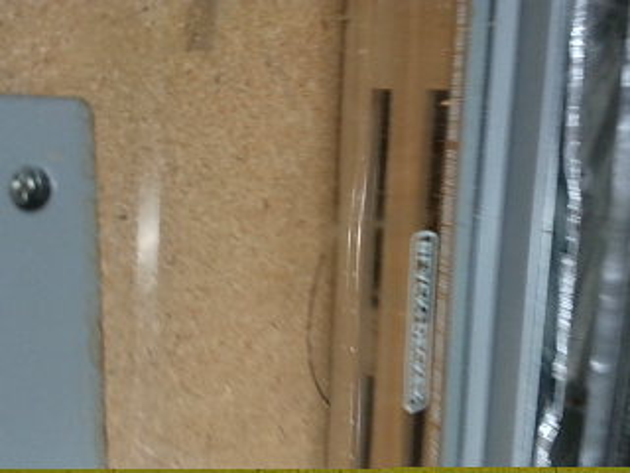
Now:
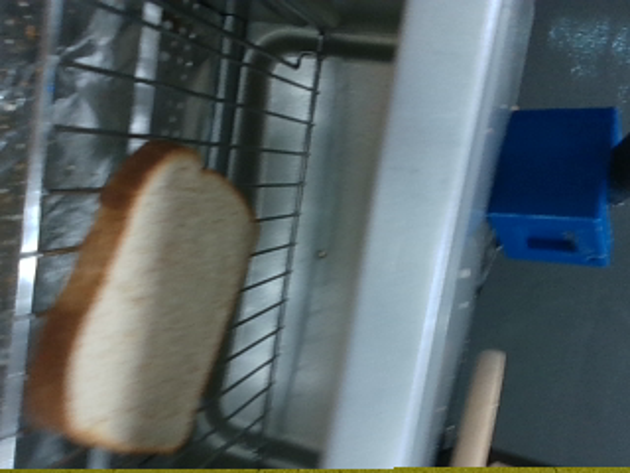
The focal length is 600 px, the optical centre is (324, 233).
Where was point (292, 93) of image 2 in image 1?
out of view
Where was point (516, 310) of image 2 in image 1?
out of view
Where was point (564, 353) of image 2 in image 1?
out of view
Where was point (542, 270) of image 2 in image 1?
out of view
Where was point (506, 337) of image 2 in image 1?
out of view
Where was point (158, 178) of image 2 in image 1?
out of view
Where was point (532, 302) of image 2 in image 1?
out of view
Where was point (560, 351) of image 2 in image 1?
out of view
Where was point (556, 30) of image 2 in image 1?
out of view
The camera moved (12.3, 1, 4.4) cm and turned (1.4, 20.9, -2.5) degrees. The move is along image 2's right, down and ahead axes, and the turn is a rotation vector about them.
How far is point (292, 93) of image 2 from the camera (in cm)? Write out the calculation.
Match in image 1: out of view, so can't triangulate
Estimated depth ~ 37.5 cm
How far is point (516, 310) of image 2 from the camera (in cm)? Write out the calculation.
Match in image 1: out of view, so can't triangulate
Estimated depth ~ 47.4 cm
